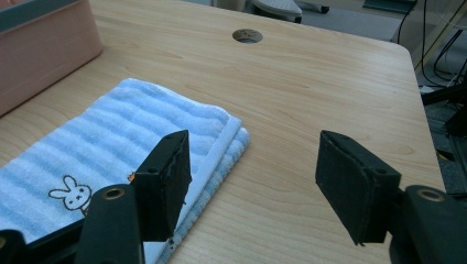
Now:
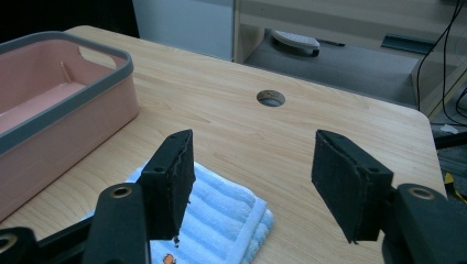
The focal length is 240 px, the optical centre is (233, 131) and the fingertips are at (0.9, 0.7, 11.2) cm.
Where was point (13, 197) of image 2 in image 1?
out of view
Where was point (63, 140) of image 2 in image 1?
[7, 64]
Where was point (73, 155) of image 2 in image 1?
[24, 87]
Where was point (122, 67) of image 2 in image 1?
out of view
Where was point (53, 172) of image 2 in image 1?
[0, 103]
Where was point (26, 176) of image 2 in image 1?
out of view
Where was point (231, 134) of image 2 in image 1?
[205, 68]
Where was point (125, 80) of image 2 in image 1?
[79, 4]
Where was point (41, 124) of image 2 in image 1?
out of view
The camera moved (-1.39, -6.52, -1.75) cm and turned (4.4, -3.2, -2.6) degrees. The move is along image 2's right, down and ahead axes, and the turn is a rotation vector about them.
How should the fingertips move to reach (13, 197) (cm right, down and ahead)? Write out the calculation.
Same point in image 1: out of view, so can't triangulate
Estimated depth ≈ 24.0 cm
Right of the camera = (x - centre x) · depth / focal length = (13 - 233) · 24.0 / 240 = -22.0 cm
Down from the camera = (y - centre y) · depth / focal length = (197 - 131) · 24.0 / 240 = 6.6 cm
From the fingertips = (right, down, depth) - fingertips = (-22.0, 6.6, 24.0) - (0.9, 0.7, 11.2) = (-22.9, 5.9, 12.8) cm
Would the fingertips close on that exact spot? no
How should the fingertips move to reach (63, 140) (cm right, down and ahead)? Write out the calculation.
Same point in image 1: (7, 64)
Lens distortion: small
With the camera's turn undone = (7, 64) rotated by (-4.4, 3.2, 2.6) degrees = (38, 77)
Shift in y = 77 - 140 = -63 px
Pixels from centre = 77 - 131 = -54 px
Depth = (focal length · move down - pixels from centre · move ahead) / shift = (240 · (-6.52) - (-54) · (-1.75)) / (-63) = (-1564.8 - 94.5) / (-63) = -1659.3 / (-63) = 26.3 cm
Right of the camera ≈ -18.8 cm
Down from the camera ≈ 0.9 cm
From the fingertips = (right, down, depth) - fingertips = (-18.8, 0.9, 26.3) - (0.9, 0.7, 11.2) = (-19.7, 0.2, 15.1) cm
Would the fingertips close on that exact spot? no
